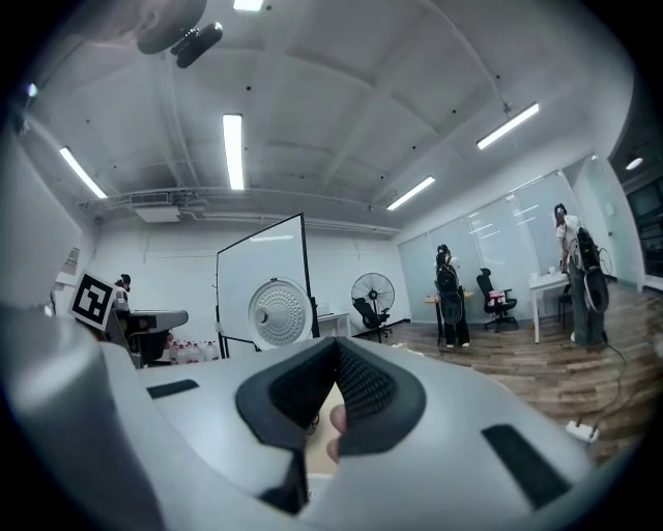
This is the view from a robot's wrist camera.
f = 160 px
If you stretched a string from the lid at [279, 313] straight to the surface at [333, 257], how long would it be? approx. 331 cm
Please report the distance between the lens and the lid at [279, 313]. approx. 50 cm
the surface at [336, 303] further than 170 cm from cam yes
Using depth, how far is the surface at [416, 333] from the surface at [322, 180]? approx. 409 cm
